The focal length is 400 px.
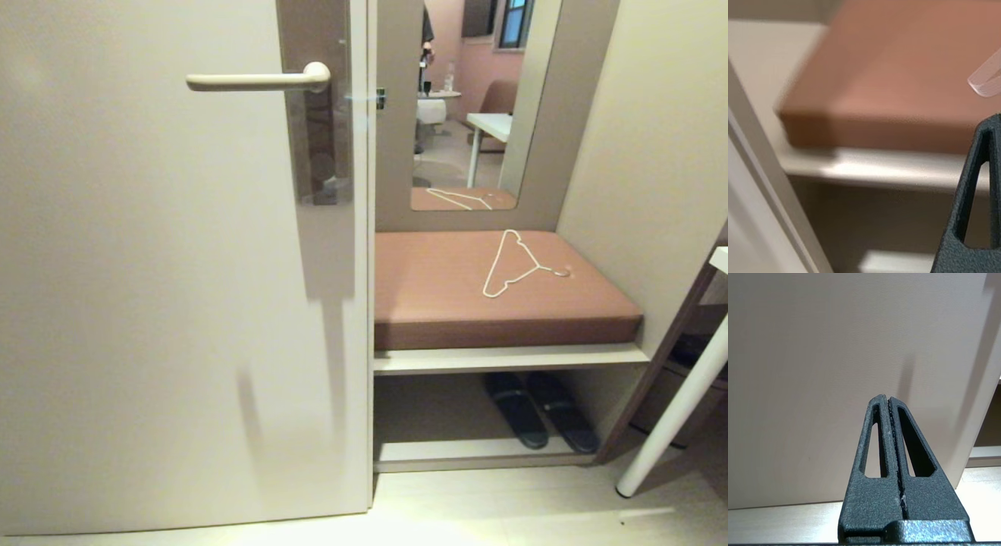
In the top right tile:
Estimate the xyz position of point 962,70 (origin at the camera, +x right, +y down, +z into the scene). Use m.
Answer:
(0.180, -0.123, 0.729)

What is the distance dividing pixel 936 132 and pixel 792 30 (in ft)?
1.880

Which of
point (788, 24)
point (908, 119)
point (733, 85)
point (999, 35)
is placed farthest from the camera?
point (788, 24)

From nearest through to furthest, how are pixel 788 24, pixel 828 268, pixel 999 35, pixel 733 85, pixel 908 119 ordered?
pixel 733 85
pixel 908 119
pixel 999 35
pixel 828 268
pixel 788 24

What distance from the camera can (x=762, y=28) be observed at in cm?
113.0

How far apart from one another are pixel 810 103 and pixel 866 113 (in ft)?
0.331

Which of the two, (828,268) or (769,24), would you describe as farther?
(769,24)

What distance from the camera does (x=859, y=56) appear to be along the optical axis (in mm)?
806

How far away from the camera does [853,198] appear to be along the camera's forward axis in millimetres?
1148

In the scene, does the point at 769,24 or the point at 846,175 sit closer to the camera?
the point at 846,175

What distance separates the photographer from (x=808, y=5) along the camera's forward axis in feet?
3.636

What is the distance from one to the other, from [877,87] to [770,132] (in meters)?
0.234

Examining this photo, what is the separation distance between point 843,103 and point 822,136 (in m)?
0.080

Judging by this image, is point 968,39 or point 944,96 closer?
point 944,96

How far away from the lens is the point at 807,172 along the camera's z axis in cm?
75.0

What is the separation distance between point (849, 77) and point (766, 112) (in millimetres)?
214

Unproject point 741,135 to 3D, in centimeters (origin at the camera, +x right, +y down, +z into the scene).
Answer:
(-15.7, -0.1, 59.1)

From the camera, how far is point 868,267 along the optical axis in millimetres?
1004

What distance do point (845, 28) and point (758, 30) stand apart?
0.331m

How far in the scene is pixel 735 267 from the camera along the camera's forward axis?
854 mm

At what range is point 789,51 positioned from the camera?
1039 mm

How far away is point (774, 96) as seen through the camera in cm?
93.2

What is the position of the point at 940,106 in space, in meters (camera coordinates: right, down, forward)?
(0.127, -0.050, 0.672)
